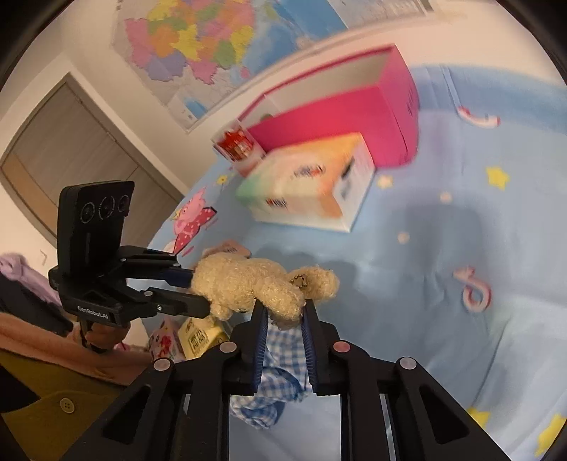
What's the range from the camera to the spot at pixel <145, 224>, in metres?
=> approximately 1.292 m
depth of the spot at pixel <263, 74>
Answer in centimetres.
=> approximately 36.0 cm
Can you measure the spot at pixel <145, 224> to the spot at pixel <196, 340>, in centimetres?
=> approximately 146.7 cm
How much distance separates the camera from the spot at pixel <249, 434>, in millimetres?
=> approximately 111 mm
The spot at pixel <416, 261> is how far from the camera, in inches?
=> approximately 5.1 in
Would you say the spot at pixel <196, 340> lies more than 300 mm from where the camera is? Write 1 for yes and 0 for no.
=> 0
